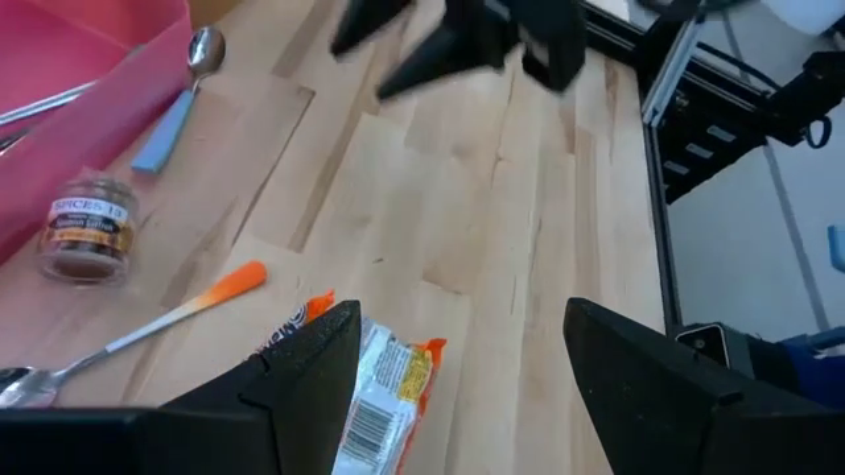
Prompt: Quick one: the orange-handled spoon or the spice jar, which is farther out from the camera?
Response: orange-handled spoon

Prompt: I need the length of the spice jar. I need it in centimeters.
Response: 6.4

